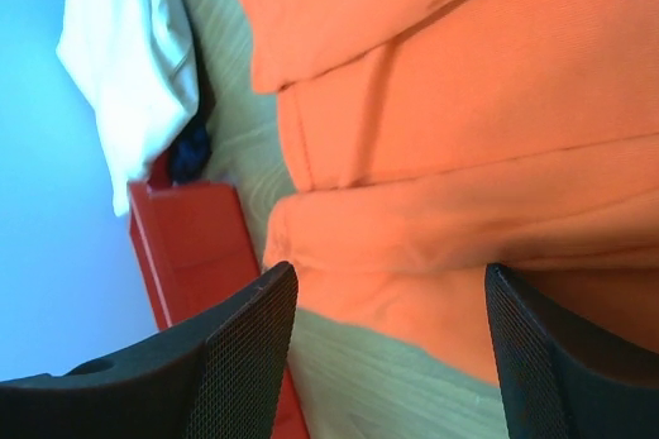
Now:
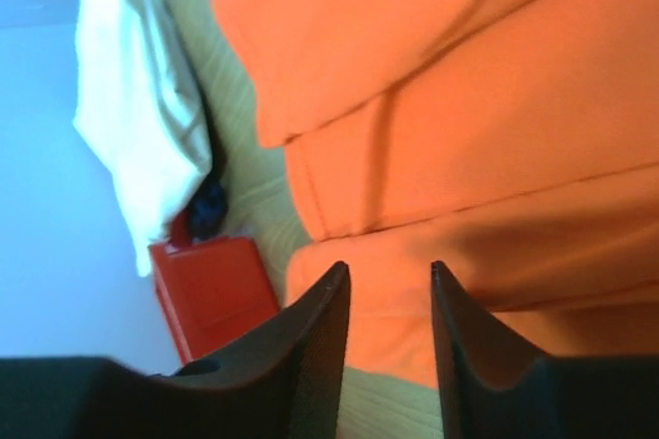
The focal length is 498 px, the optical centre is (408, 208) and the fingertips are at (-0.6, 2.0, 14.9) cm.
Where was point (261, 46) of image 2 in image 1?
out of view
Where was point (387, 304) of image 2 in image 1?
[366, 259]
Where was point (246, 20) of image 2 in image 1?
out of view
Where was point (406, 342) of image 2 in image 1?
[382, 295]
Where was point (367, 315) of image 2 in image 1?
[344, 269]
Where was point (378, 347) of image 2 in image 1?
[353, 299]
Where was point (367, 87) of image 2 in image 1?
[369, 37]
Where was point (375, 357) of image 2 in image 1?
[348, 308]
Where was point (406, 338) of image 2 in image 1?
[382, 291]
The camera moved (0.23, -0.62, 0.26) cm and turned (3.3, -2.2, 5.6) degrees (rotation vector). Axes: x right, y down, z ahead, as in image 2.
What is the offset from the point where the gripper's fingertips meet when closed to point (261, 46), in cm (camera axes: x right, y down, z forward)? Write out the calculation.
Match in image 1: out of view, so can't triangulate
Depth: about 25.0 cm
Right of the camera = (x - centre x) * depth / focal length = (261 - 408) * 25.0 / 498 = -7.4 cm
Down from the camera = (y - centre y) * depth / focal length = (46 - 208) * 25.0 / 498 = -8.1 cm
Offset = (right, down, depth) - fingertips = (-7.4, -8.1, 25.0) - (-0.6, 2.0, 14.9) = (-6.8, -10.1, 10.1) cm
Would the fingertips close on that exact spot? no
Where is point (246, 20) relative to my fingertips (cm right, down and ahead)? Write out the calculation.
Match in image 1: out of view, so can't triangulate
Depth: about 24.8 cm
Right of the camera = (x - centre x) * depth / focal length = (246 - 408) * 24.8 / 498 = -8.1 cm
Down from the camera = (y - centre y) * depth / focal length = (20 - 208) * 24.8 / 498 = -9.4 cm
Offset = (right, down, depth) - fingertips = (-8.1, -9.4, 24.8) - (-0.6, 2.0, 14.9) = (-7.5, -11.4, 9.9) cm
Would the fingertips close on that exact spot? no
